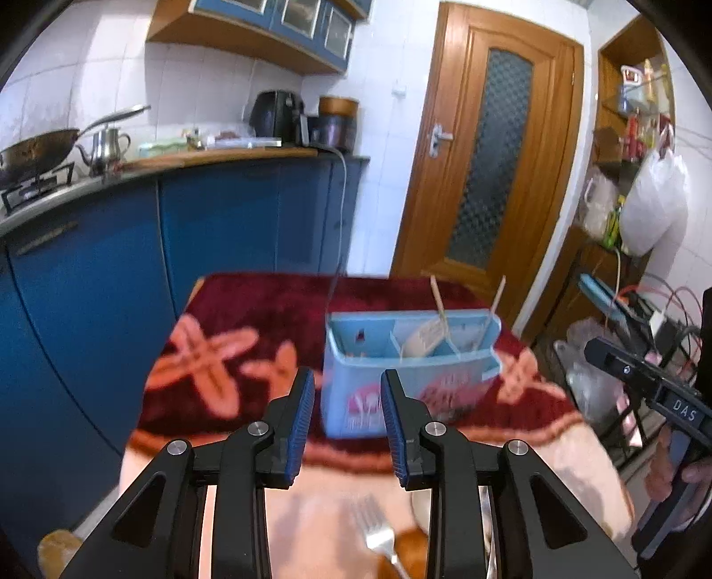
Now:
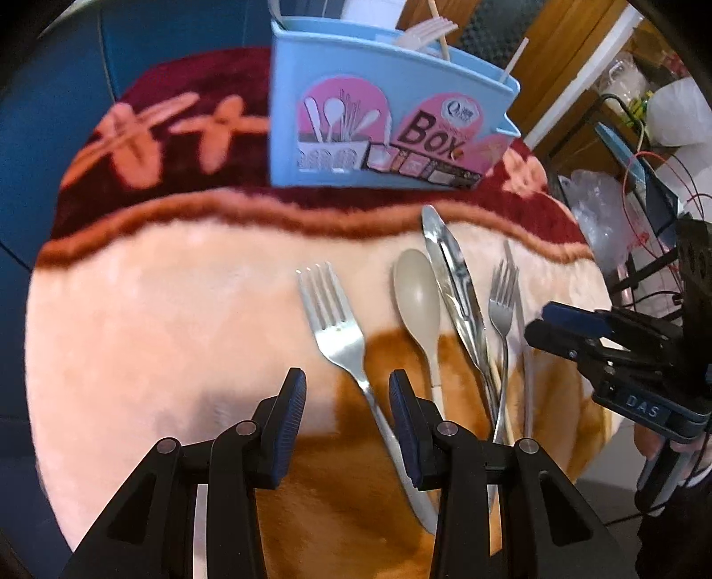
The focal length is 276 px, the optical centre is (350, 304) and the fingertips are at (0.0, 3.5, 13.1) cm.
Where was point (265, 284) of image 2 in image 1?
[328, 507]
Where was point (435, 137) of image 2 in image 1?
[438, 398]
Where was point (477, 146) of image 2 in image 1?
[468, 391]
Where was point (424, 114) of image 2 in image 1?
[429, 388]
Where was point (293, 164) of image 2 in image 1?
[343, 426]
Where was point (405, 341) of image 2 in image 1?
[420, 533]
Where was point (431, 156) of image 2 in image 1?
[437, 410]
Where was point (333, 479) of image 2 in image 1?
out of view
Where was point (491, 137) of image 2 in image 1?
[479, 383]
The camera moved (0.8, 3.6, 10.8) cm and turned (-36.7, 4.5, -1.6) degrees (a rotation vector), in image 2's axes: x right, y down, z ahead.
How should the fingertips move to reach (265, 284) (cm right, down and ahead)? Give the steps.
Match in image 1: (328, 507)
Lens distortion: large, but it has little effect on this depth
With the camera's turn undone = (328, 507) rotated by (36.7, -4.5, 1.6) degrees = (309, 302)
Parallax in x = 309 − 265 = 44 px
Pixels from centre = 309 − 350 = -41 px
Depth = (focal length × move right − pixels from centre × move ahead) / parallax = (276 × 0.8 − (-41) × 10.8) / 44 = (220.8 − (-442.8)) / 44 = 663.6 / 44 = 15.1 cm
Right of the camera ≈ -4.8 cm
Down from the camera ≈ -1.2 cm
From the fingertips = (right, down, depth) − fingertips = (-4.8, -1.2, 15.1) − (0.0, 3.5, 13.1) = (-4.8, -4.7, 2.0) cm
Would closing now pinch that exact spot? no
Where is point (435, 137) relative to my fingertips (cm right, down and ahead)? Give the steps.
Match in image 1: (438, 398)
Lens distortion: too large to triangulate
Depth ≈ 15.0 cm
Right of the camera ≈ 5.6 cm
Down from the camera ≈ -10.9 cm
From the fingertips = (right, down, depth) − fingertips = (5.6, -10.9, 15.0) − (0.0, 3.5, 13.1) = (5.6, -14.4, 1.9) cm
Would closing now pinch that exact spot? no
